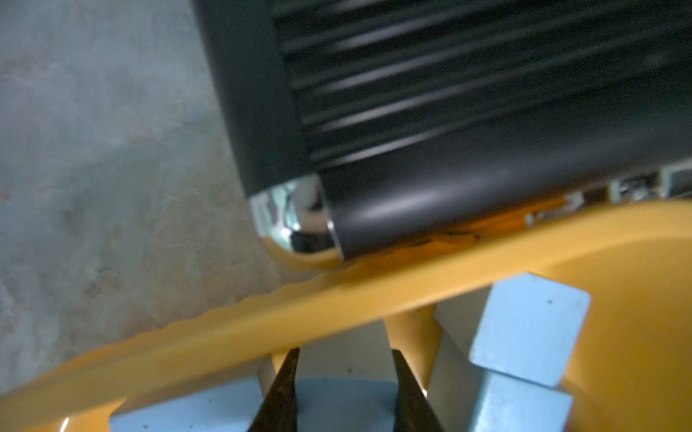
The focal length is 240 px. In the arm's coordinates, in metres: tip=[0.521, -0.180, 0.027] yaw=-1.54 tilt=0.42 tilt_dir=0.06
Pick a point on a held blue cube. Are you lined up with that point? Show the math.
Held blue cube: pixel (345, 404)
Where the gripper would land: (342, 342)
Error right in the picture ≈ 0.001 m
Error up in the picture ≈ 0.010 m (as if seen from straight overhead; perspective puts the point's pixel below the landing spot)
Picture right, in the arm's axes = (cos(yaw), sin(yaw)) = (cos(-1.54), sin(-1.54)) = (0.031, -1.000)
Picture up, in the arm's axes = (-sin(yaw), cos(yaw)) = (1.000, 0.031)
Move = error right · picture right + error up · picture up = 0.001 · (0.031, -1.000) + 0.010 · (1.000, 0.031) = (0.010, -0.001) m
New position = tip + move = (0.521, -0.180) + (0.010, -0.001) = (0.531, -0.181) m
Length of the move = √(0.010² + (-0.001)²) = 0.010 m
Lined up (within 0.02 m)? 0.010 < 0.02, so yes
